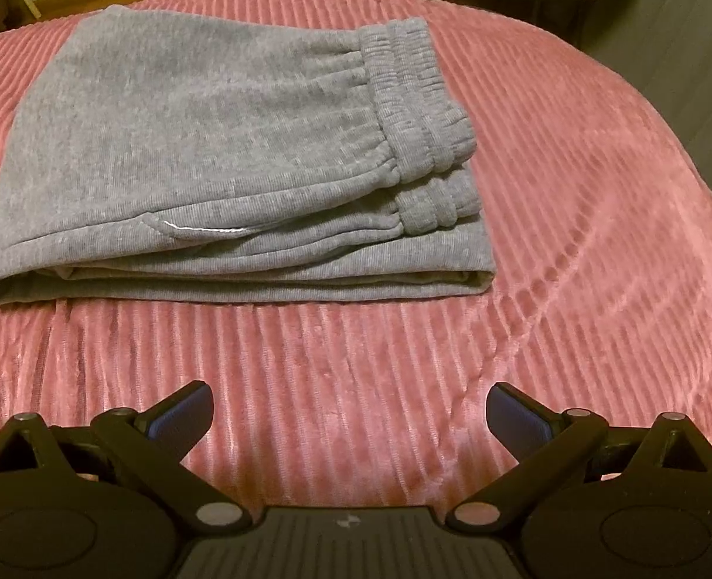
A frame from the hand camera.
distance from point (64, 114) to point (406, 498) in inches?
12.3
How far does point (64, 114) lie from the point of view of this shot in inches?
8.9
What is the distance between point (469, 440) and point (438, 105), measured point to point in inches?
7.4
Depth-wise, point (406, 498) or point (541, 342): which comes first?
point (406, 498)
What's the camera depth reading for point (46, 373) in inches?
8.0
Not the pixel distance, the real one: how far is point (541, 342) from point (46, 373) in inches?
11.9
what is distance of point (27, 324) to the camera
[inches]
8.6
